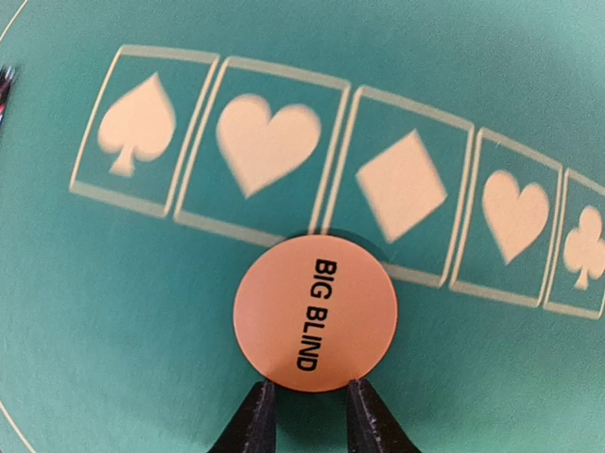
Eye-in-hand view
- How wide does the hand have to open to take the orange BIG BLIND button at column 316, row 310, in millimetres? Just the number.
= 48
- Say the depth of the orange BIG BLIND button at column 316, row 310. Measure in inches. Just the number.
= 3.5
